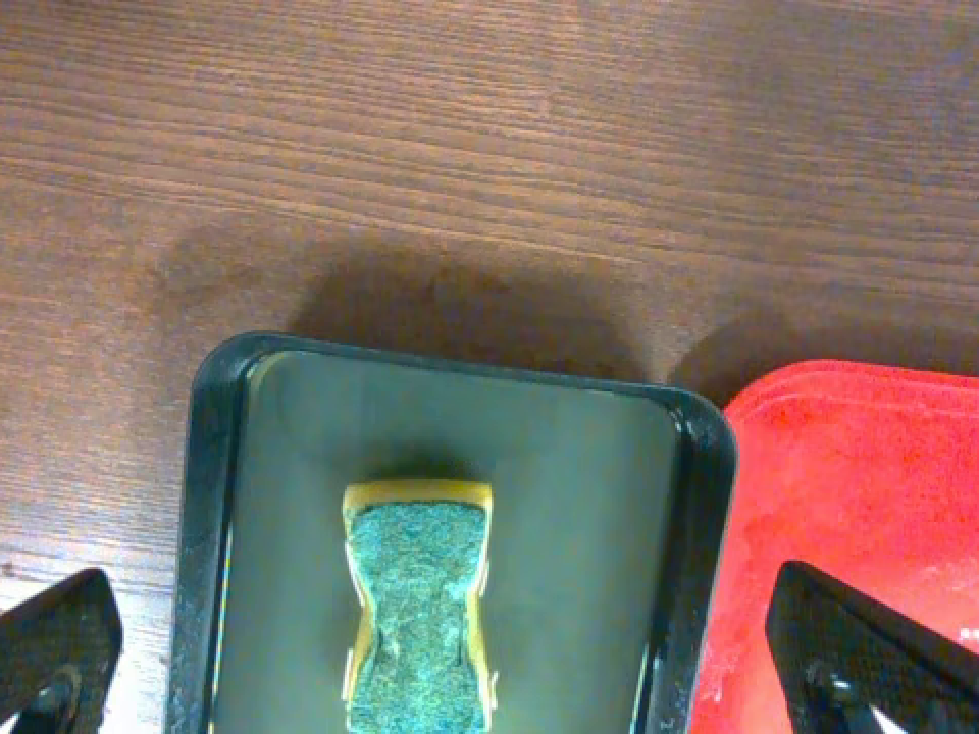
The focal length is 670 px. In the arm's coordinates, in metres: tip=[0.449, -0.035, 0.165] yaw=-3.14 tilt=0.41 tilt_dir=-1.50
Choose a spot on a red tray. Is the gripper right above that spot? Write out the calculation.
Red tray: at (920, 472)
Spot straight below the gripper: (459, 431)
Gap right in the image ≈ 0.186 m
Gap up in the image ≈ -0.013 m
Image right, in the arm's axes = (cos(yaw), sin(yaw)) = (cos(-3.14), sin(-3.14)) = (-1.000, -0.002)
Image up, in the arm's axes = (-sin(yaw), cos(yaw)) = (0.002, -1.000)
Move = gap right × image right + gap up × image up = 0.186 × (-1.000, -0.002) + (-0.013) × (0.002, -1.000) = (-0.186, 0.013) m
New position = tip + move = (0.449, -0.035) + (-0.186, 0.013) = (0.263, -0.022) m
Length of the move = √((-0.186)² + 0.013²) = 0.186 m
Lined up (within 0.02 m)? 0.186 ≥ 0.02, so no
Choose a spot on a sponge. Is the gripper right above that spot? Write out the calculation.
Sponge: at (417, 686)
Spot straight below the gripper: (459, 431)
Gap right in the image ≈ -0.014 m
Gap up in the image ≈ -0.091 m
Image right, in the arm's axes = (cos(yaw), sin(yaw)) = (cos(-3.14), sin(-3.14)) = (-1.000, -0.002)
Image up, in the arm's axes = (-sin(yaw), cos(yaw)) = (0.002, -1.000)
Move = gap right × image right + gap up × image up = -0.014 × (-1.000, -0.002) + (-0.091) × (0.002, -1.000) = (0.014, 0.091) m
New position = tip + move = (0.449, -0.035) + (0.014, 0.091) = (0.463, 0.056) m
Length of the move = √(0.014² + 0.091²) = 0.092 m
Lined up (within 0.02 m)? 0.092 ≥ 0.02, so no
